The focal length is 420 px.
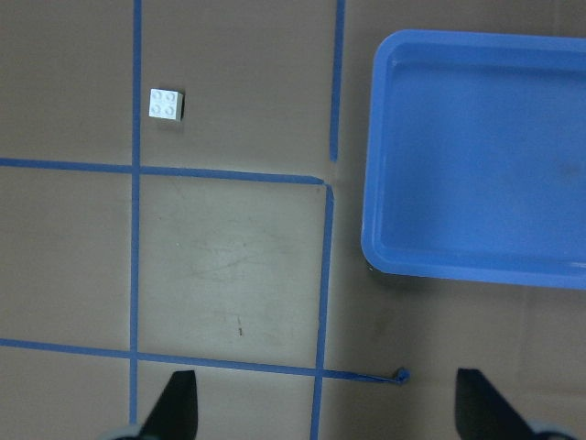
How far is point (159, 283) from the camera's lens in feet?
1.75

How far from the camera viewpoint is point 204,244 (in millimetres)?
523

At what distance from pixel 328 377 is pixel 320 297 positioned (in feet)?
0.34

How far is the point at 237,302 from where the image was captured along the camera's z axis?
52.9cm

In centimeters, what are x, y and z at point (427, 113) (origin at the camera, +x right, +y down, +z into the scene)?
(14.9, -12.1, 48.5)

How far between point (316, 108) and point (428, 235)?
0.652 feet

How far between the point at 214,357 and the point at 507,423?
474 millimetres

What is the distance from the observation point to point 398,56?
18.10 inches

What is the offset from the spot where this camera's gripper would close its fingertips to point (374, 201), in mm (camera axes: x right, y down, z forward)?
(73, -78, 301)

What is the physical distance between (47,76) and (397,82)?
42.0cm

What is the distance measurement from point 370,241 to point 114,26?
1.286 feet

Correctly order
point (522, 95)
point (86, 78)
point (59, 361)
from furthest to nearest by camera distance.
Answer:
1. point (59, 361)
2. point (86, 78)
3. point (522, 95)

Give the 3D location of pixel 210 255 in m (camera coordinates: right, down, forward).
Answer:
(-0.108, 0.045, 0.524)

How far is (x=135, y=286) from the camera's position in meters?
0.54

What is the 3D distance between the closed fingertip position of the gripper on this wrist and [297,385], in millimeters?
405

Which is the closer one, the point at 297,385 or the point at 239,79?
the point at 239,79

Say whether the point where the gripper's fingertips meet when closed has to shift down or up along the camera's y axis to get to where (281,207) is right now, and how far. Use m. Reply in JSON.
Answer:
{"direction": "up", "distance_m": 0.073}

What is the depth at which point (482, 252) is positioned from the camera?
500 mm

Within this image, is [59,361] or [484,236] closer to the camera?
[484,236]

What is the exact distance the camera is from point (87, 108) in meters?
0.51

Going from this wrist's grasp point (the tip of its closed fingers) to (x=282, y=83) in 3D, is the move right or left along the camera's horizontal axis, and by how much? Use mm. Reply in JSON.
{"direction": "left", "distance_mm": 29}

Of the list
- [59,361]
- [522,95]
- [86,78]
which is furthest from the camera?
[59,361]

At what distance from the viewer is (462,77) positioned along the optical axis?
1.570 feet

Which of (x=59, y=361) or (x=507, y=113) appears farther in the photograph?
(x=59, y=361)

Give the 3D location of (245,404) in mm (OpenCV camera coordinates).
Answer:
(-66, 238, 545)

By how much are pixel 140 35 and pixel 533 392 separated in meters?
0.64

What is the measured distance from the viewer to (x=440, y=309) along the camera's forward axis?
51.2cm
